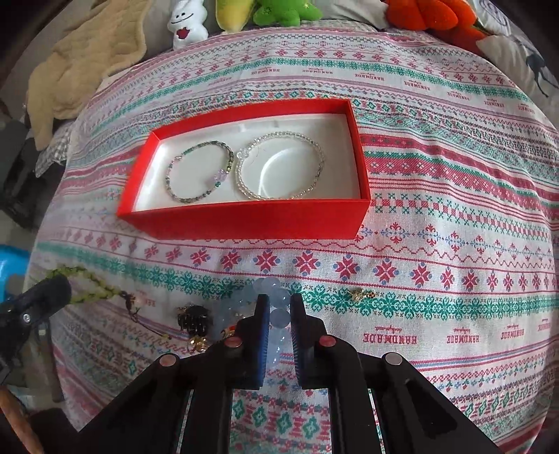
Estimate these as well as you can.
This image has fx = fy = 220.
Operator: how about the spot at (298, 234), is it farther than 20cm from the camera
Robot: No.
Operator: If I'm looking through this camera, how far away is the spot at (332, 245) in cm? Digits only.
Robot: 15.1
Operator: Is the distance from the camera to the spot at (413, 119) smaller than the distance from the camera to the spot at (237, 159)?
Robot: No.
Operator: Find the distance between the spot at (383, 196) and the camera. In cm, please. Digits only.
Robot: 15.8
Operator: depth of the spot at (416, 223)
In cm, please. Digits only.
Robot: 14.3
